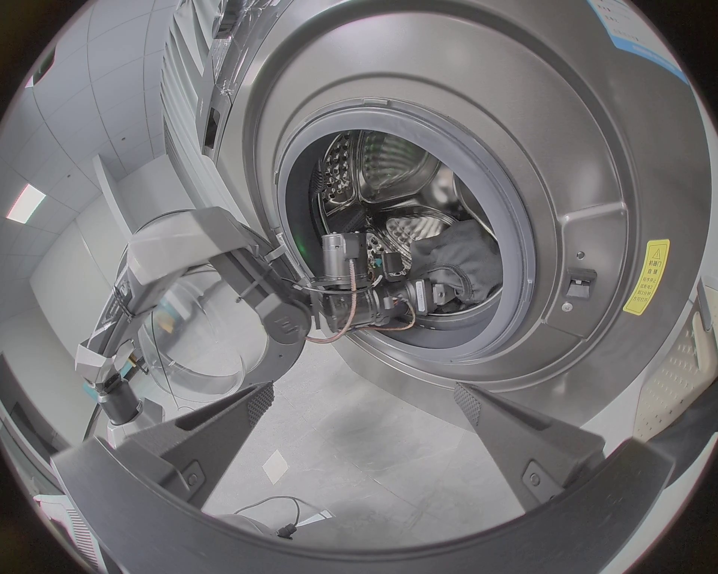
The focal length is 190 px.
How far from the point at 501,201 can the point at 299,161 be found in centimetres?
19.1

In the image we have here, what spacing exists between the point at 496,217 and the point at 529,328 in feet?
0.33

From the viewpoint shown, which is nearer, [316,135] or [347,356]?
[316,135]

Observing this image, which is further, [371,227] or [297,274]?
[371,227]

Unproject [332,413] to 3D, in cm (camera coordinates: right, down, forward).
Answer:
(-8.7, 41.1, 55.6)

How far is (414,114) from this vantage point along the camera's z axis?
0.293 feet

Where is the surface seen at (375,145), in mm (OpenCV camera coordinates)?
(38, -341, 405)

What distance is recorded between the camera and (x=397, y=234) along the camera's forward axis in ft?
1.74

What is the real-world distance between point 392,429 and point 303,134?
2.049 feet

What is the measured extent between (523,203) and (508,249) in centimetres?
3.1

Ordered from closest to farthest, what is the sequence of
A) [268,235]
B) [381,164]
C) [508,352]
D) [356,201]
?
1. [508,352]
2. [268,235]
3. [381,164]
4. [356,201]

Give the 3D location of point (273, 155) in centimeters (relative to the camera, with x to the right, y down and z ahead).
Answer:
(-10.4, -16.0, 19.6)

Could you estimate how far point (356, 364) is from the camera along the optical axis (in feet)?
1.79

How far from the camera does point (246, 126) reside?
0.564 ft

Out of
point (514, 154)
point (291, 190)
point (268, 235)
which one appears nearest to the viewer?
point (514, 154)

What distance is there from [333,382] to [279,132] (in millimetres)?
711

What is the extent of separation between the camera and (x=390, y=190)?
45.4cm

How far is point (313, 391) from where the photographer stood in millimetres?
656

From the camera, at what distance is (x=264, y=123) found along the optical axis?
0.16m

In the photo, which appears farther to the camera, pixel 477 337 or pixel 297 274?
pixel 297 274

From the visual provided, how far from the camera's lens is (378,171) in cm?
44.5

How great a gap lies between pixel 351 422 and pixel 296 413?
223mm

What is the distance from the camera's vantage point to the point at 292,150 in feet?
0.53
